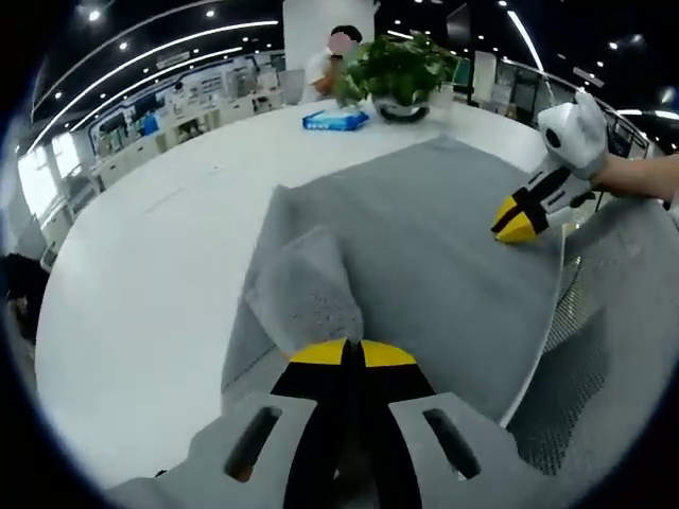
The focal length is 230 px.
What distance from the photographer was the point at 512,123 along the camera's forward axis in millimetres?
933

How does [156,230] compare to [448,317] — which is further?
[156,230]

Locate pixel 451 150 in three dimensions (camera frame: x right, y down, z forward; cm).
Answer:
(23.2, -22.0, 43.2)

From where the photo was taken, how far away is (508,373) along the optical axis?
121 millimetres

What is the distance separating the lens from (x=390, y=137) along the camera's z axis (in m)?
0.485

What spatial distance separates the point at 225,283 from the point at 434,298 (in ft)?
0.633

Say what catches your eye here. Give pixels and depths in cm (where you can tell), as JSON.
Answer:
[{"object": "potted plant", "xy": [398, 69], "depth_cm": 45.5}, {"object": "seated person", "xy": [324, 64]}, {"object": "white round table", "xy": [138, 286]}, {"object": "blue packet", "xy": [336, 120], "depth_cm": 51.9}, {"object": "grey towel", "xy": [424, 244], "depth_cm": 22.3}]

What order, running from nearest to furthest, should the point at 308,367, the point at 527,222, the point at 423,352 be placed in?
1. the point at 308,367
2. the point at 423,352
3. the point at 527,222

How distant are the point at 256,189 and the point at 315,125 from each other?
33.1 centimetres

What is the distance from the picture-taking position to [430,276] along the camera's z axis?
19.4 centimetres

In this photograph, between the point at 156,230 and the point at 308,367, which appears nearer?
the point at 308,367

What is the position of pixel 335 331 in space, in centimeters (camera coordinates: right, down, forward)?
(-0.7, 5.1, 13.1)

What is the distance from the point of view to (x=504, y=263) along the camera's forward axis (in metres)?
0.198

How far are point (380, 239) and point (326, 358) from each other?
15.6 cm

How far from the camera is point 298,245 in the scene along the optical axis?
185 mm

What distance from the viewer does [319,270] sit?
0.164 metres

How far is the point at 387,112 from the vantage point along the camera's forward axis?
578 mm

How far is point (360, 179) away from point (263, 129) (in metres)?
0.501
